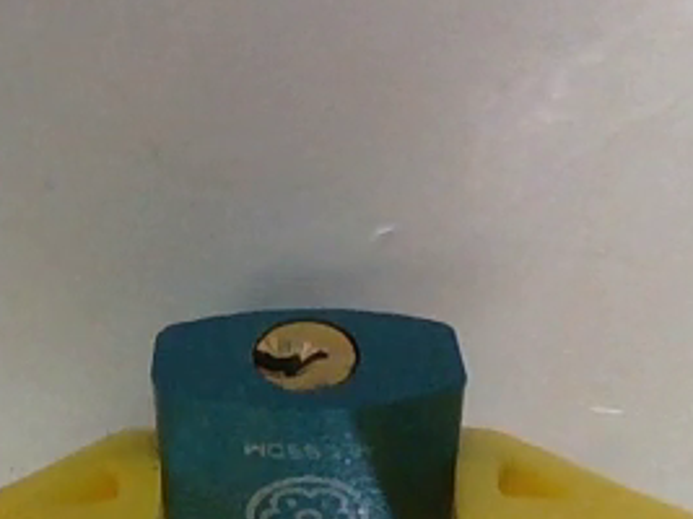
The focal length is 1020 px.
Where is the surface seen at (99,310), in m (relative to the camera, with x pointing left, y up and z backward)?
(0.024, -0.005, -0.100)

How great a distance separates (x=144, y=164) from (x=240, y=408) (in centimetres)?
2.6

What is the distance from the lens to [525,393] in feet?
0.373

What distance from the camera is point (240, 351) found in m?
0.085

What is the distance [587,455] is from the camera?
0.393ft

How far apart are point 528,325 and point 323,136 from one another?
0.103ft

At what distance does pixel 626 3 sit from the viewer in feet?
0.301

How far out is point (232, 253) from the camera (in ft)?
0.325

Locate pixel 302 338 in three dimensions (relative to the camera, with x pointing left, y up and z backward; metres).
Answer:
(0.004, -0.006, -0.086)

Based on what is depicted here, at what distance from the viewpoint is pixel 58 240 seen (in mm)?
95

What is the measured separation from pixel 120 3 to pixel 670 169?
56mm

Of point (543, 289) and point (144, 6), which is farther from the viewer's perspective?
point (543, 289)

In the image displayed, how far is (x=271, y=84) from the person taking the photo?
0.091 meters

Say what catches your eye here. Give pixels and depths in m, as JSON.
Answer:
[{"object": "key", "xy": [299, 447], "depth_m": 0.081}]

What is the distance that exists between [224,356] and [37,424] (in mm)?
32

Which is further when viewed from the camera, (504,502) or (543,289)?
(543,289)

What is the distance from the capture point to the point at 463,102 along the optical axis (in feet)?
0.310
